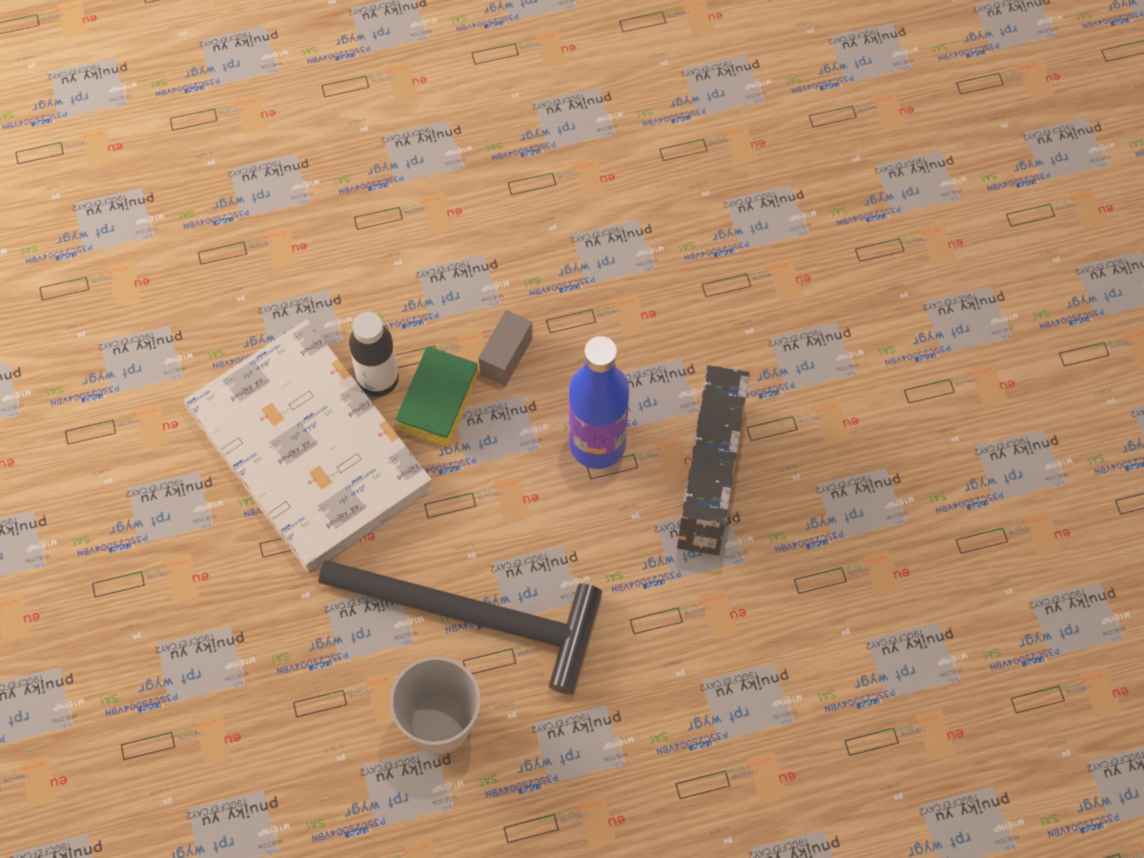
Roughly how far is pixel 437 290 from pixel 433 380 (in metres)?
0.125

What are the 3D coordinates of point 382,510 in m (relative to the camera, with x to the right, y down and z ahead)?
(-0.195, 0.084, 2.181)

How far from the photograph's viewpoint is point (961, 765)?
2106mm

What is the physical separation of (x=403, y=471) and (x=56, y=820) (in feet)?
1.605

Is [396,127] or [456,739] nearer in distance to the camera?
[456,739]

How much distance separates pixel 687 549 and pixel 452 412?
28.5 centimetres

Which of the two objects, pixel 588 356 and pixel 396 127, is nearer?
pixel 588 356

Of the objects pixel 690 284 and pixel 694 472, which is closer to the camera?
pixel 694 472

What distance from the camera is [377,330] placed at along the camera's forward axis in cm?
214.7

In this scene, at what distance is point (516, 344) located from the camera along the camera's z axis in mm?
2237

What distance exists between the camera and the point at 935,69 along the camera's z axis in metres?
2.420

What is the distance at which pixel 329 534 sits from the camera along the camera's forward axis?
2171 mm

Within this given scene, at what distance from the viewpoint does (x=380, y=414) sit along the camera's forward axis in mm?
2222

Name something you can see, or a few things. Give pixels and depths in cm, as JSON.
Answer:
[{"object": "hammer", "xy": [485, 615], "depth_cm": 214.0}, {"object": "box", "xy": [713, 460], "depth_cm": 213.2}]

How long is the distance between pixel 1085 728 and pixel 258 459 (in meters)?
0.884

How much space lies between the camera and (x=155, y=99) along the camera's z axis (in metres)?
2.403

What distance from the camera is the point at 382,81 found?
2.412 m

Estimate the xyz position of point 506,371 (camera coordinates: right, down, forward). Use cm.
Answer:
(-6.9, -6.1, 223.7)
